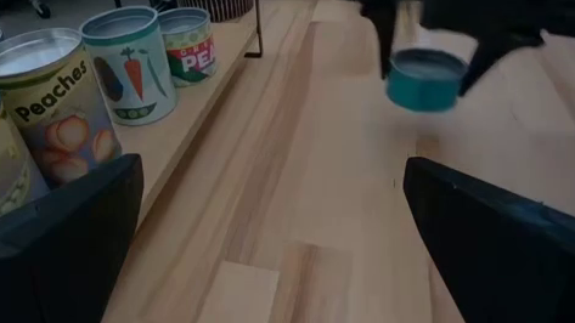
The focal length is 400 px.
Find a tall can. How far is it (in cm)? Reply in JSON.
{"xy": [186, 28], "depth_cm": 38.3}
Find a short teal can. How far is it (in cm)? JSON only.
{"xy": [427, 74], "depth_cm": 32.7}
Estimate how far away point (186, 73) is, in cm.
38.3
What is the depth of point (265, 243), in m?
0.283
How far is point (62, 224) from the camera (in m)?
0.066
